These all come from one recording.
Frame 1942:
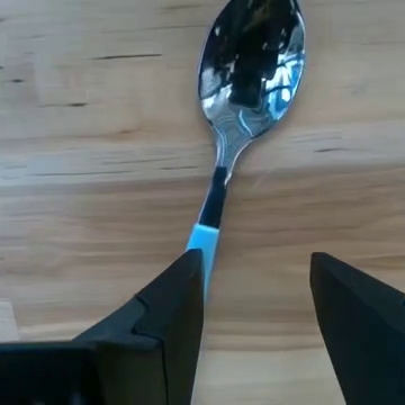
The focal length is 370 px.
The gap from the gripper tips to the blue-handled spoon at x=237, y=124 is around 4 centimeters.
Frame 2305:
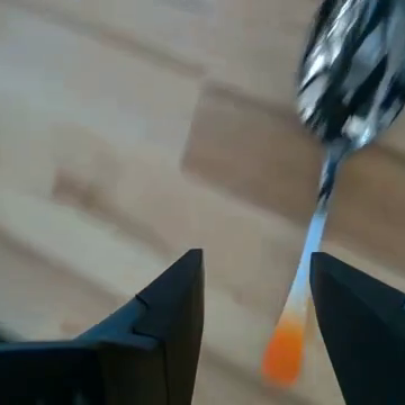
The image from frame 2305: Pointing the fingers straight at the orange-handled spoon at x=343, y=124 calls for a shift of 3 centimeters right and 4 centimeters up.
